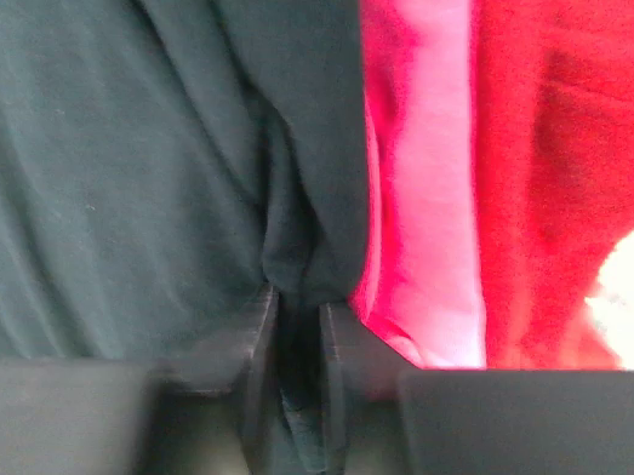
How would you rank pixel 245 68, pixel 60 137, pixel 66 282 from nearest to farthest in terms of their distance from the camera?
pixel 245 68, pixel 60 137, pixel 66 282

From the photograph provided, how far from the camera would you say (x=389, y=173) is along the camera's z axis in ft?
0.448

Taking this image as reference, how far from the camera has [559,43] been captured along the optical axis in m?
0.133

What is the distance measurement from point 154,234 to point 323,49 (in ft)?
0.239

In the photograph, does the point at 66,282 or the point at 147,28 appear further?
the point at 66,282

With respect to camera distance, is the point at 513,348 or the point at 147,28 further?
the point at 513,348

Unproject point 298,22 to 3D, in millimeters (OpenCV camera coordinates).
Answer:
(-5, -54, 120)

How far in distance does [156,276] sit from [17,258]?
0.070 metres

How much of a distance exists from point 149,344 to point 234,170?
6.6 cm

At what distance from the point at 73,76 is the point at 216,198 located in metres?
0.059

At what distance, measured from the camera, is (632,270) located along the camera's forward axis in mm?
167

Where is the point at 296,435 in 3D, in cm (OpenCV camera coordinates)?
(-0.6, 5.6, 13.3)

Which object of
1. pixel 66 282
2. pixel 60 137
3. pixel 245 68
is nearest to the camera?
pixel 245 68

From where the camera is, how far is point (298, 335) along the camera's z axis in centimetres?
12.8

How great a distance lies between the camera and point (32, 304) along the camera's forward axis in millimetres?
182

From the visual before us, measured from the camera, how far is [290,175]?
0.429 feet

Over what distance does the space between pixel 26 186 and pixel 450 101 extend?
147 mm

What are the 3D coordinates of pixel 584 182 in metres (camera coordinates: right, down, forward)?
(0.078, -0.016, 0.139)

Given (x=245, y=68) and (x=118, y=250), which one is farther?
(x=118, y=250)

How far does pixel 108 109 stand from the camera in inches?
5.54

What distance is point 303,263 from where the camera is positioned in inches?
5.15

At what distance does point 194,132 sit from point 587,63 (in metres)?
0.112

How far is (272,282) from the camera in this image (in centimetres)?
13.0
